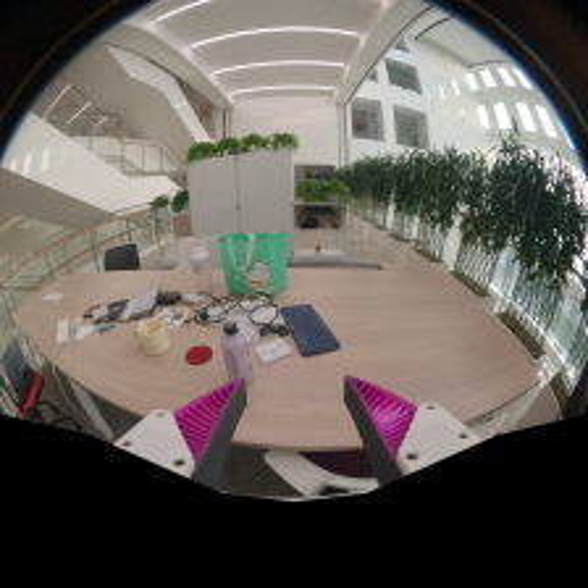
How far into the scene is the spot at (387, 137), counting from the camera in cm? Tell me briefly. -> The spot at (387, 137) lies at roughly 549.5 cm from the camera.
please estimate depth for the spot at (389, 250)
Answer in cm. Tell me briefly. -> The distance between the lens and the spot at (389, 250) is 377.5 cm.
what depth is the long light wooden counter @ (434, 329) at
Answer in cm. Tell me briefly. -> Looking through the camera, the long light wooden counter @ (434, 329) is about 74.2 cm away.
